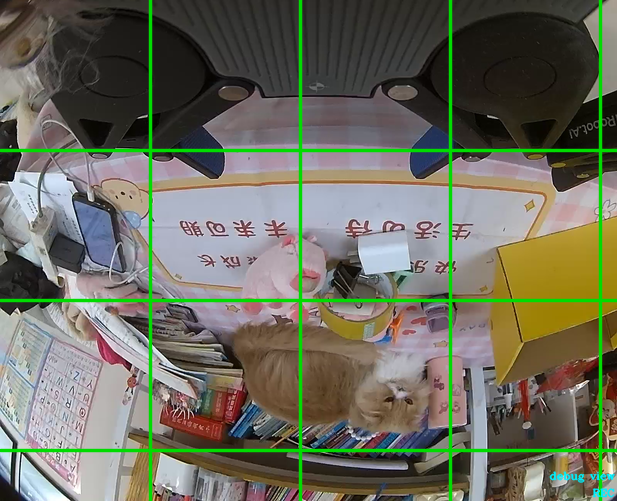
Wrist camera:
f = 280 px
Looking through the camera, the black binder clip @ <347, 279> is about 0.328 metres away.
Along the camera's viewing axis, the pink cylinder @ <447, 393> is 0.509 metres out.
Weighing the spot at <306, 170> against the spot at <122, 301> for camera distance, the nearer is the spot at <306, 170>.
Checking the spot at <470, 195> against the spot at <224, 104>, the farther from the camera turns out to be the spot at <470, 195>.
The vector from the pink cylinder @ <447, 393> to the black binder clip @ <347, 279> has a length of 0.407 metres.
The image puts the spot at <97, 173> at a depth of 0.267 metres.
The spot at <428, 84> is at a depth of 0.055 metres.
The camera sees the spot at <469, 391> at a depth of 0.604 metres.
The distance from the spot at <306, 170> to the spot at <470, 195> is 0.155 metres.
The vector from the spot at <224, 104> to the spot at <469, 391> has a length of 0.799 metres.
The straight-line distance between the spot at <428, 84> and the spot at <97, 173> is 0.367 metres.
